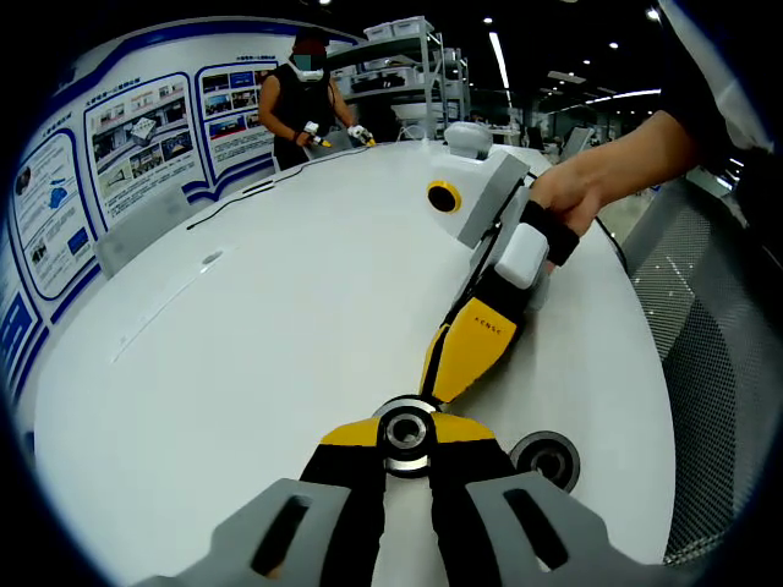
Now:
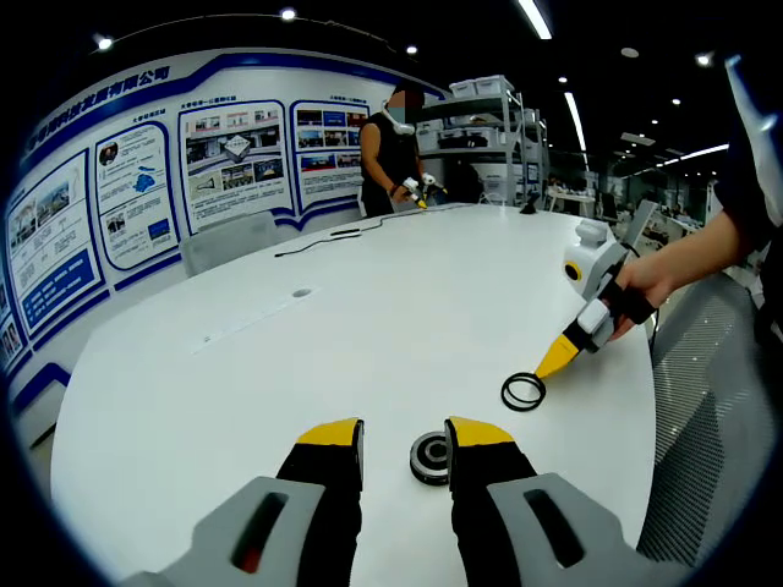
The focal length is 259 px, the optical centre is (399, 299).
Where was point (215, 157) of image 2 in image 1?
[123, 146]
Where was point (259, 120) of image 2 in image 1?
[164, 96]
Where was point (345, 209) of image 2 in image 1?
[260, 170]
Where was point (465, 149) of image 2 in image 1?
[380, 90]
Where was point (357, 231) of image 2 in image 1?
[270, 184]
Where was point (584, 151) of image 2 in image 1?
[507, 88]
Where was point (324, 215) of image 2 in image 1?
[239, 180]
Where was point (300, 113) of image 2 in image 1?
[205, 80]
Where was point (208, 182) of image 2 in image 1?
[118, 175]
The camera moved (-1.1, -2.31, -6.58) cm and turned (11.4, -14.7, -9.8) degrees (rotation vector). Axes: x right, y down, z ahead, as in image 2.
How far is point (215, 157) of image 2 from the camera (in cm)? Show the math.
In image 1: (123, 146)
Lens distortion: too large to triangulate
Depth by eye ≈ 137.0 cm
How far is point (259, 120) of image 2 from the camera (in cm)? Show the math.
In image 1: (164, 96)
Lens distortion: too large to triangulate
Depth by eye ≈ 150.9 cm
